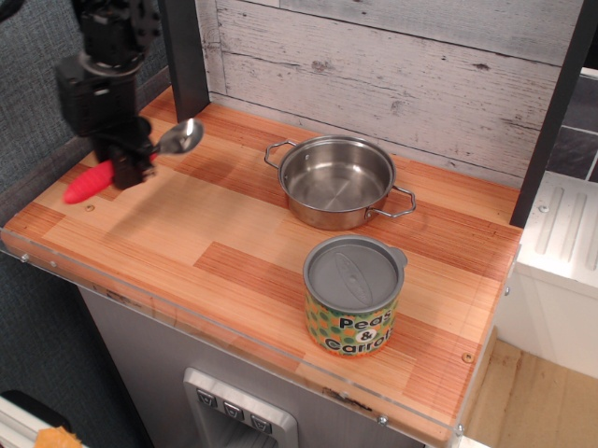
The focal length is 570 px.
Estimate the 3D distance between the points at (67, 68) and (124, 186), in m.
0.108
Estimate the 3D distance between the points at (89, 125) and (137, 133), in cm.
3.3
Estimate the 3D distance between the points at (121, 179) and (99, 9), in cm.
12.7
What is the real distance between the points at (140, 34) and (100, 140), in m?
0.112
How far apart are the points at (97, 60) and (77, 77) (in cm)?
2.0
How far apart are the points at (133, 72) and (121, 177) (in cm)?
8.7
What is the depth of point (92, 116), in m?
0.400
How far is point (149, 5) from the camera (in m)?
0.379
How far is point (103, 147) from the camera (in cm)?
46.2
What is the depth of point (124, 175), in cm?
45.0
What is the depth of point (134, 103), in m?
0.416
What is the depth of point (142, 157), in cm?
41.4
